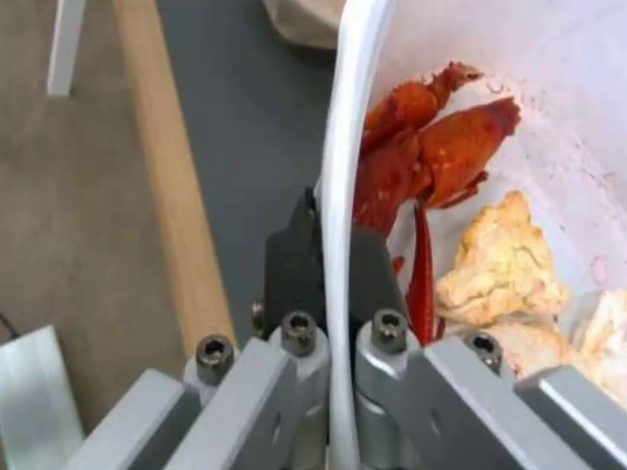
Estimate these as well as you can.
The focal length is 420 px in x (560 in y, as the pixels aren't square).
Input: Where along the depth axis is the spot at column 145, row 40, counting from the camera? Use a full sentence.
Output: The spot at column 145, row 40 lies at roughly 387 mm from the camera.
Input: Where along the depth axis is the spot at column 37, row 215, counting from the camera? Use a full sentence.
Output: The spot at column 37, row 215 lies at roughly 970 mm from the camera.
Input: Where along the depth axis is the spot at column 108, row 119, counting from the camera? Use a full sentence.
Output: The spot at column 108, row 119 lies at roughly 1133 mm from the camera.
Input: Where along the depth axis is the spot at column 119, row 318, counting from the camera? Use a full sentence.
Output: The spot at column 119, row 318 lies at roughly 999 mm from the camera.
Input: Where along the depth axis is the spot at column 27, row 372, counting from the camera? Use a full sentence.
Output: The spot at column 27, row 372 lies at roughly 827 mm from the camera.
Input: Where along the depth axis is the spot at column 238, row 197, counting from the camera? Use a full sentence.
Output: The spot at column 238, row 197 lies at roughly 390 mm from the camera.
